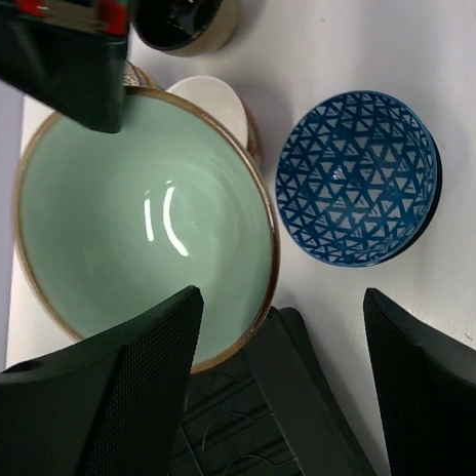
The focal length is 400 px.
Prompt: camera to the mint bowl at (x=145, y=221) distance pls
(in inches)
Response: 7.7in.

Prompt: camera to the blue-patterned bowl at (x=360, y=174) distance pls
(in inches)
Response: 12.4in.

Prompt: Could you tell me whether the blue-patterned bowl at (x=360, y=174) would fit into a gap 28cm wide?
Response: Yes.

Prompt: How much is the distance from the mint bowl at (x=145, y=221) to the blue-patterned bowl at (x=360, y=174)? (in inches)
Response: 7.0in.

